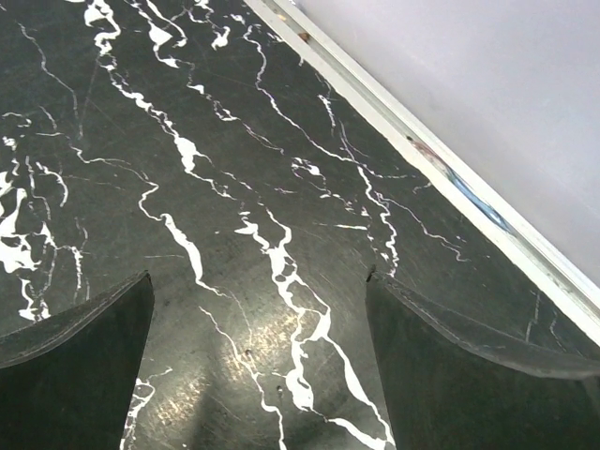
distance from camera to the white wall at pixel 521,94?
25 centimeters
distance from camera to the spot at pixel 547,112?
24 centimeters
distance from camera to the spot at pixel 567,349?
23 centimeters
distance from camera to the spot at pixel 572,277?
25 centimeters
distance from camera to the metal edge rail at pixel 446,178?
27 centimeters
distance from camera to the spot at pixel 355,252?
24 centimeters
